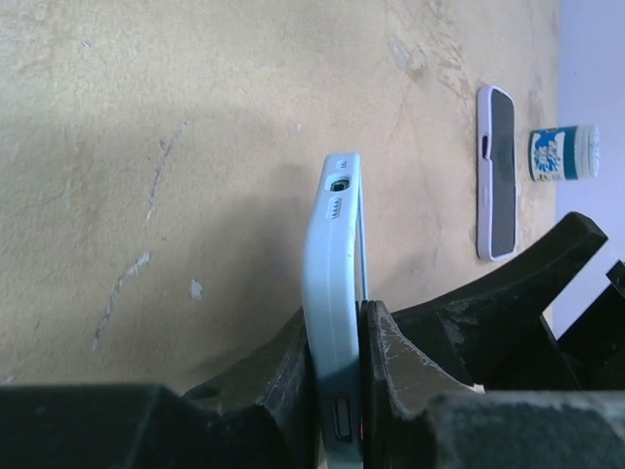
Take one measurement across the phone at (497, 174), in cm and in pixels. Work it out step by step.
Physical span ≈ 15.0 cm
Edge pixels: (497, 87), (497, 260)
Apparent span = 260 − 87 = 173 px
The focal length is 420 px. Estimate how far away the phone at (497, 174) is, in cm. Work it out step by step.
Depth = focal length × physical span / apparent span = 420 × 15.0 / 173 = 36.4 cm
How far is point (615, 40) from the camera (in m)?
0.628
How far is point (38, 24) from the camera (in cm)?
10.3
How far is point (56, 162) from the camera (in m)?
0.107
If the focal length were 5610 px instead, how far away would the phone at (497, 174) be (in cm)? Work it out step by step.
Depth = focal length × physical span / apparent span = 5610 × 15.0 / 173 = 486.4 cm
